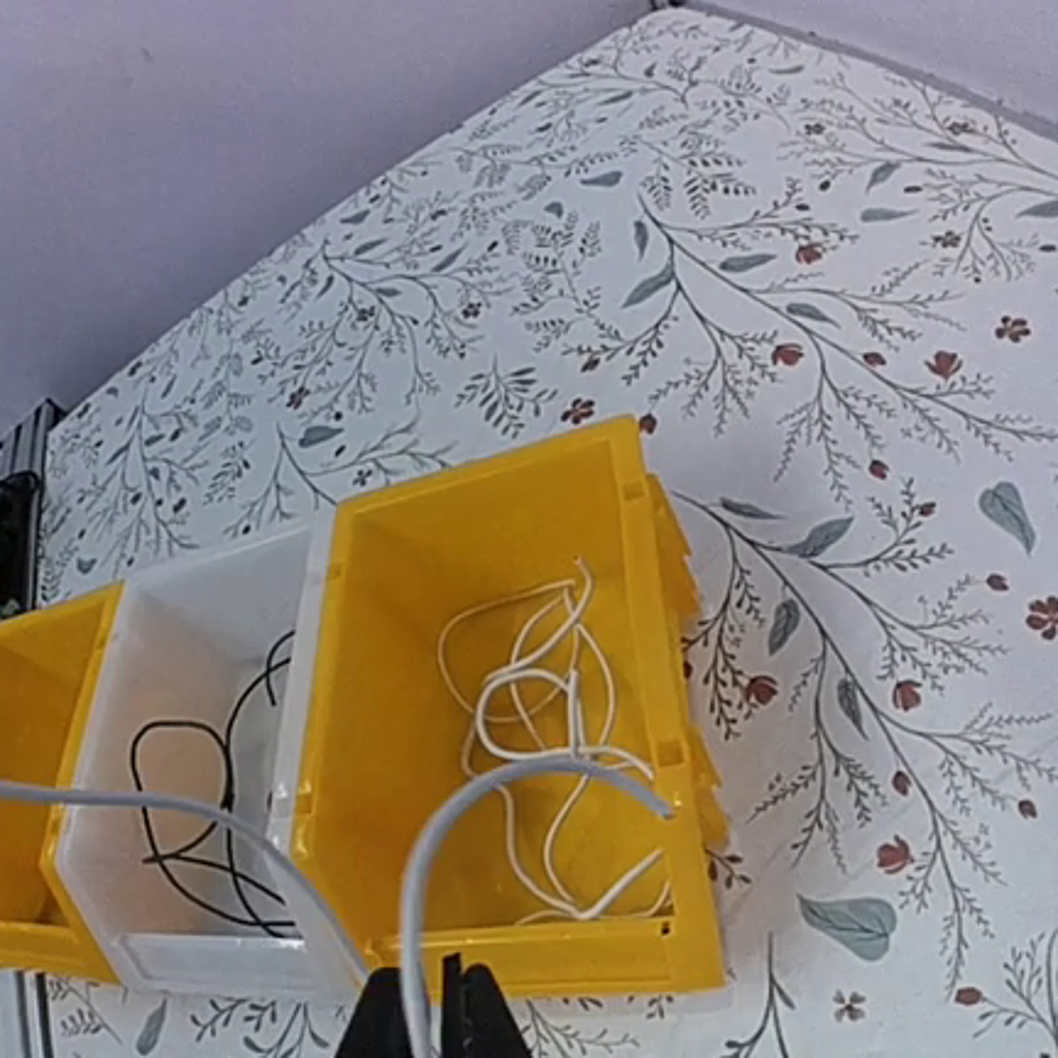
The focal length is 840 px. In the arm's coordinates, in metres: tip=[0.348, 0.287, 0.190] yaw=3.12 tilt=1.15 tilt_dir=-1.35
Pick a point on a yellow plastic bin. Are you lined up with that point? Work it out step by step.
Yellow plastic bin: pixel (427, 549)
Spot straight below the gripper: (707, 1047)
Offset right in the picture ≈ -0.067 m
Offset up in the picture ≈ 0.189 m
Picture right, in the arm's axes = (cos(yaw), sin(yaw)) = (cos(3.12), sin(3.12)) = (-1.000, 0.022)
Picture up, in the arm's axes = (-sin(yaw), cos(yaw)) = (-0.022, -1.000)
Move = offset right × picture right + offset up × picture up = -0.067 × (-1.000, 0.022) + 0.189 × (-0.022, -1.000) = (0.063, -0.190) m
New position = tip + move = (0.348, 0.287) + (0.063, -0.190) = (0.411, 0.097) m
Length of the move = √(0.063² + (-0.190)²) = 0.200 m
Lined up (within 0.02 m)? 0.200 ≥ 0.02, so no
